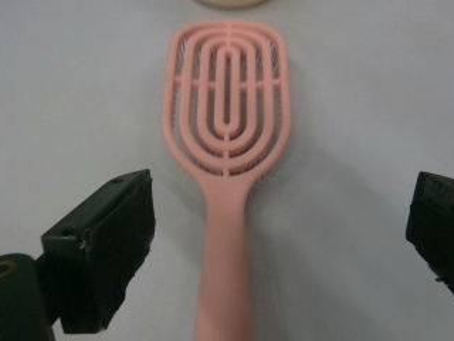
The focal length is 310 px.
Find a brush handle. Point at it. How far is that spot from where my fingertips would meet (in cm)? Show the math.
Where the fingertips would meet: at (273, 188), depth ≈ 11.2 cm
Brush handle: at (223, 323), depth ≈ 13.5 cm
Forward = object depth − fingertip depth = 13.5 − 11.2 = 2.3 cm
Right of the fingertips ≈ -2.0 cm
Down from the fingertips ≈ 6.1 cm
Distance = √(forward² + right² + down²) = √(2.3² + (-2.0)² + 6.1²) = 6.8 cm
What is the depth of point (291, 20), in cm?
23.9
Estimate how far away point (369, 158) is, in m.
0.20
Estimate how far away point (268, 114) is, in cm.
17.0
